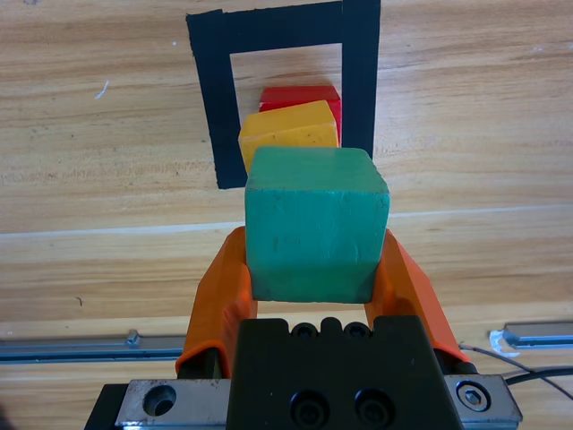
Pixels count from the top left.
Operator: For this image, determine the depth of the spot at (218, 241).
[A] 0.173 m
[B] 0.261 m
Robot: B
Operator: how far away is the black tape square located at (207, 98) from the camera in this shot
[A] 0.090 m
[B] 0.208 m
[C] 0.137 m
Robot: B
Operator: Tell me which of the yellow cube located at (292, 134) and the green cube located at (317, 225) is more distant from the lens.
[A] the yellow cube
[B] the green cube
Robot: A
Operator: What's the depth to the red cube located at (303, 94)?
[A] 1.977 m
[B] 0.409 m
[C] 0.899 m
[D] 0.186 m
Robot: D
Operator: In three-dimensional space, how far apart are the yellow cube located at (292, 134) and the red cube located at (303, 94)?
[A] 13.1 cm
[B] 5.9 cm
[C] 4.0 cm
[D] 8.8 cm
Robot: B
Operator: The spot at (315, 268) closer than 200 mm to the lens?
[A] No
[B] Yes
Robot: B
